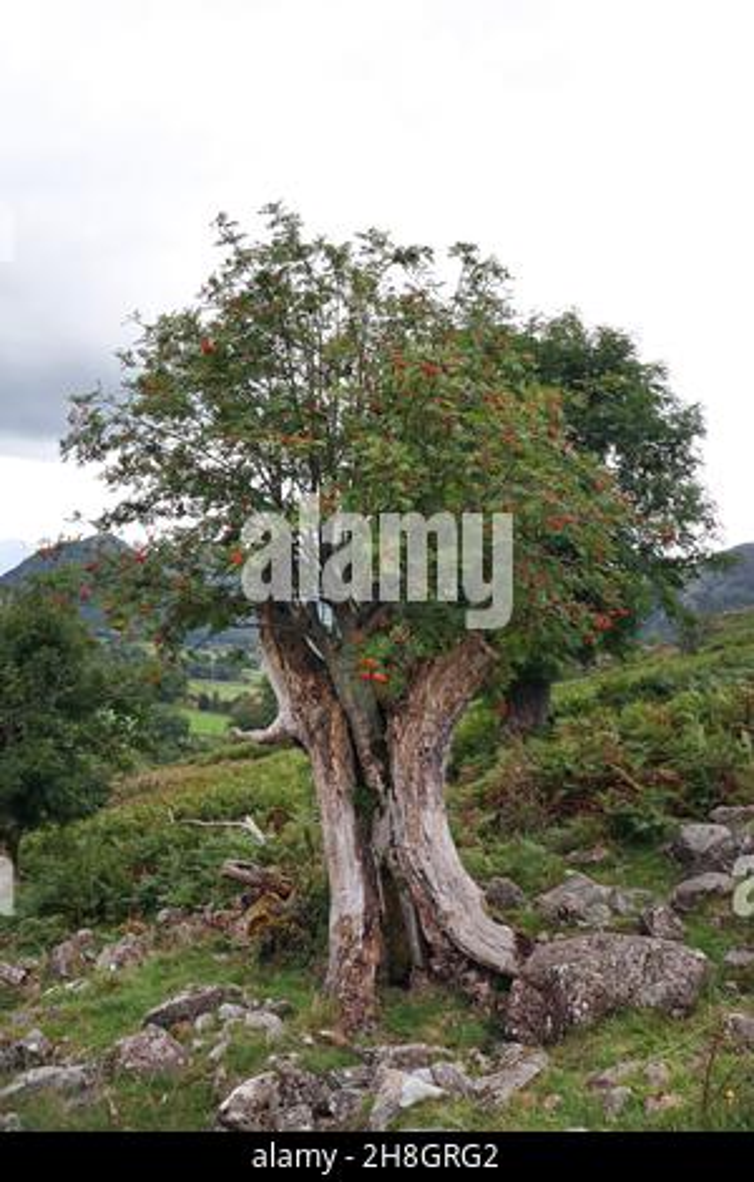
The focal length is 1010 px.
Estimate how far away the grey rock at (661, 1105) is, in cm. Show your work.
Edge pixels: (644, 1107), (682, 1099)
Real size ≈ 29.7 cm
Apparent size = sqrt((682 - 644)^2 + (1107 - 1099)^2) = 39 px
Distance = focal length * real size / apparent size = 1010 * 29.7 / 39 = 769.2 cm
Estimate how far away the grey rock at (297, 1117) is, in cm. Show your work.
Edge pixels: (274, 1119), (315, 1119)
Real size ≈ 33.4 cm
Apparent size = 315 - 274 = 41 px
Distance = focal length * real size / apparent size = 1010 * 33.4 / 41 = 822.8 cm
